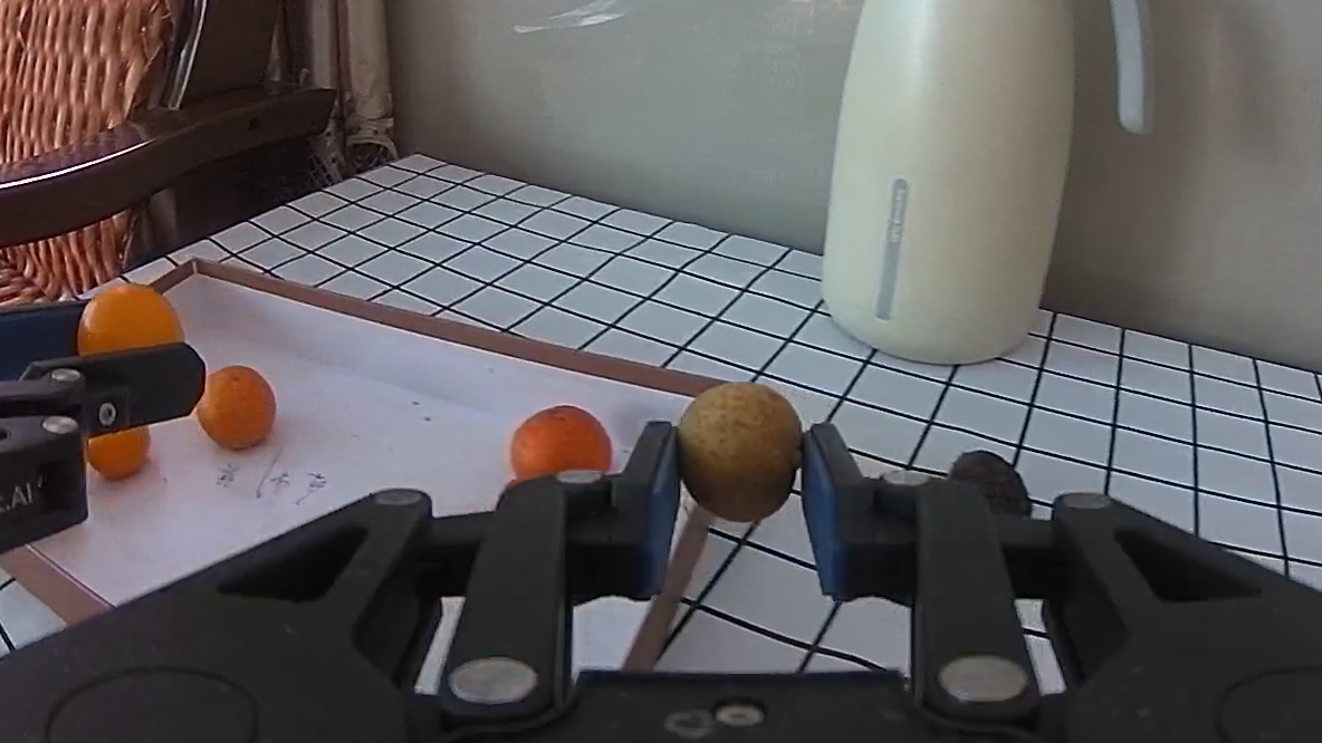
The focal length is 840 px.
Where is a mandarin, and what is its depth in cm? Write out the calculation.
Location: (562, 441)
Edges: (508, 446), (610, 437)
Size in pixels = sqrt((610 - 508)**2 + (446 - 437)**2) = 102 px
Physical size ~ 4.2 cm
Distance from the camera = focal length * physical size / size in pixels = 840 * 4.2 / 102 = 34.6 cm
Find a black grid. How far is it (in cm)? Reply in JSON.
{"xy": [1264, 494], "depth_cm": 34.9}
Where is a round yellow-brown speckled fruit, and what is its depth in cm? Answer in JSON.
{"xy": [740, 452], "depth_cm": 13.3}
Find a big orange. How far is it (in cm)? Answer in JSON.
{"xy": [126, 321], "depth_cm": 17.0}
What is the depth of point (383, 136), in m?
0.769
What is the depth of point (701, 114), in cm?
63.8
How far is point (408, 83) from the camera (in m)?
0.770
